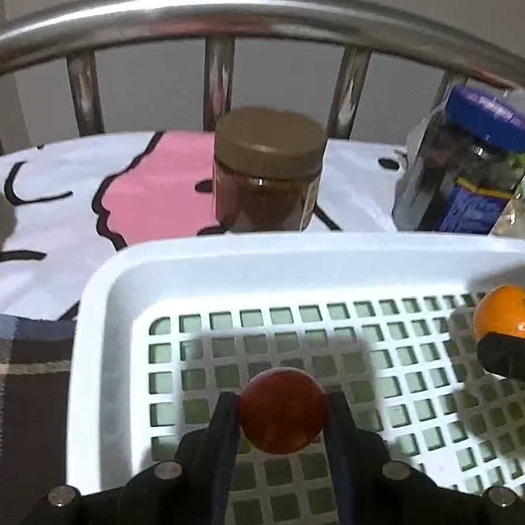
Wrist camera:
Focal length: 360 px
Prompt: To make the brown-lidded jar as far from the camera as the red tomato @ (283, 407), which way would the brown-lidded jar need to move, toward the camera or away from the camera?
Response: toward the camera

Prompt: If a second camera were placed far out along the first camera's view direction, facing back at it, which object would it see as closer, the red tomato @ (283, 407) or the brown-lidded jar?
Response: the brown-lidded jar

